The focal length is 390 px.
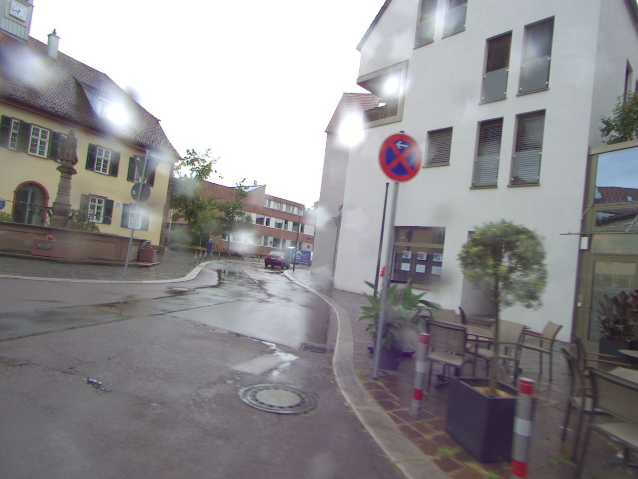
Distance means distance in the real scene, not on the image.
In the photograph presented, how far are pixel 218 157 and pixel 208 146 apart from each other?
182 centimetres

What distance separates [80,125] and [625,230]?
88.7 ft

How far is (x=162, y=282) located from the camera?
12131mm

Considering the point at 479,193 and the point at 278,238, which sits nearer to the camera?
the point at 479,193

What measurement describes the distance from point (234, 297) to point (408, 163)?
7634 millimetres

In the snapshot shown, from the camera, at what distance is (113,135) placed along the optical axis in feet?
85.0

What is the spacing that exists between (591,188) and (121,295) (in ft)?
41.3

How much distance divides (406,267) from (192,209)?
1154 inches

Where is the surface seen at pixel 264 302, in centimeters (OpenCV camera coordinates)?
(-150, 166, 1080)

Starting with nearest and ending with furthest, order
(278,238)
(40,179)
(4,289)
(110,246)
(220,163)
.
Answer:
(4,289)
(110,246)
(40,179)
(220,163)
(278,238)

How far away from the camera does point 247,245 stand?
62.5 meters

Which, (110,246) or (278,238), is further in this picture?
(278,238)

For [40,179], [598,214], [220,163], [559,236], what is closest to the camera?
[598,214]

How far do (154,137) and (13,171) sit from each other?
33.2 ft

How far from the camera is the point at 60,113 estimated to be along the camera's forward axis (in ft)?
76.8

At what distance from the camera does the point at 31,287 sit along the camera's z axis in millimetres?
8484

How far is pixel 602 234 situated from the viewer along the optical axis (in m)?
9.46

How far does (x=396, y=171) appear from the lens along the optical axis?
15.8 feet

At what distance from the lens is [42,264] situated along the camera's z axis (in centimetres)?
1257

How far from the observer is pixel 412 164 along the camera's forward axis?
4.87 m

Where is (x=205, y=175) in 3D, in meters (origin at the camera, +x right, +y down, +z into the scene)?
(-11.65, -6.31, 41.24)

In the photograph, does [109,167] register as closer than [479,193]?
No

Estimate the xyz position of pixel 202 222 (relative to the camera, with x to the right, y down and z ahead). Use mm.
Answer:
(-12390, -1760, 42598)
